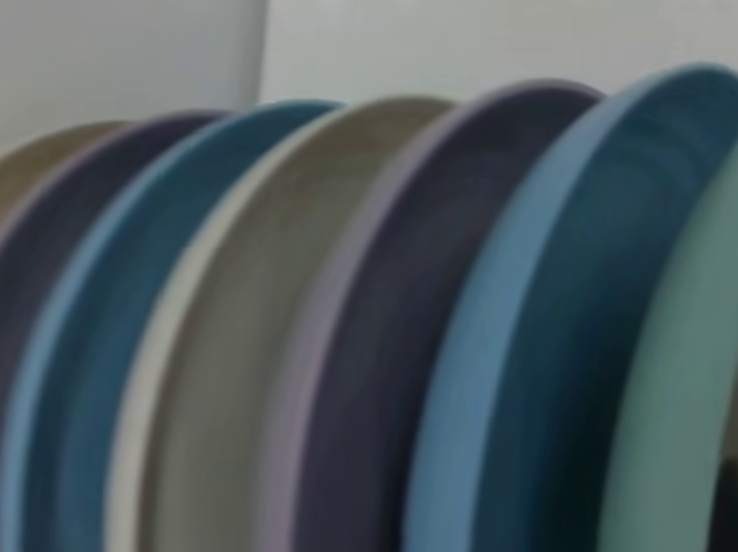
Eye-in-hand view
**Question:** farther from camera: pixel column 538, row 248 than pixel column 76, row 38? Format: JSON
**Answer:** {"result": false}

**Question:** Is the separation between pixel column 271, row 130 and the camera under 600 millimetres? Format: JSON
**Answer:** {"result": true}

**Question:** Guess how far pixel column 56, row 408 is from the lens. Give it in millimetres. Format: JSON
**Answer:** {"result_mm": 245}

